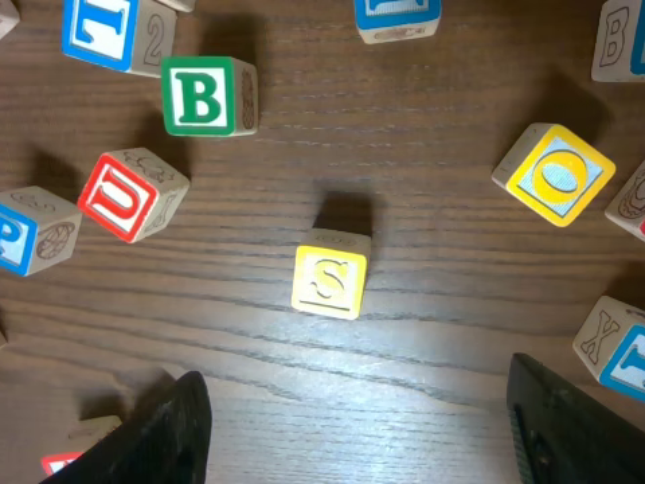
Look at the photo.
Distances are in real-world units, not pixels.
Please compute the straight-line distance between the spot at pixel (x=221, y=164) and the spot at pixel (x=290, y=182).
approx. 3.5 cm
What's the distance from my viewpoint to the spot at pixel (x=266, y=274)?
approx. 22.3 cm
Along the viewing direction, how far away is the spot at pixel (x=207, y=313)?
approx. 23.6 cm
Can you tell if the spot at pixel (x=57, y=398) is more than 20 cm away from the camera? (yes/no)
yes
